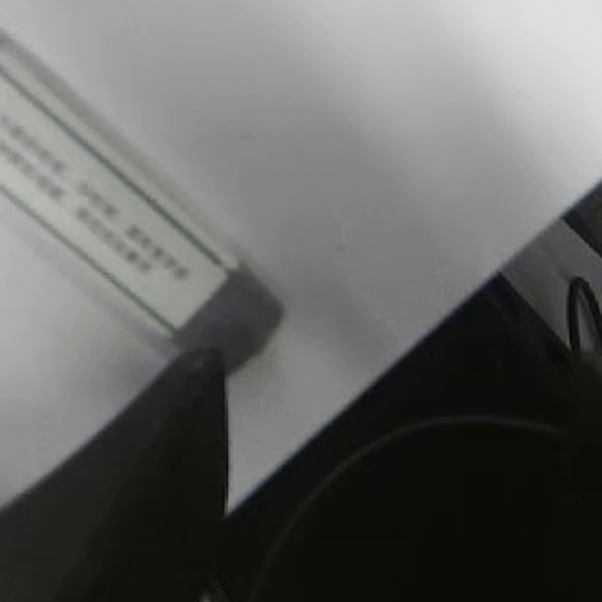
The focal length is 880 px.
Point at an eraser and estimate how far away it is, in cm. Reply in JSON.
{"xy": [6, 130], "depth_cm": 12.8}
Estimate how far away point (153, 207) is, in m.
0.134
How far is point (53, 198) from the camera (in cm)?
13.1
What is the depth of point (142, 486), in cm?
8.6
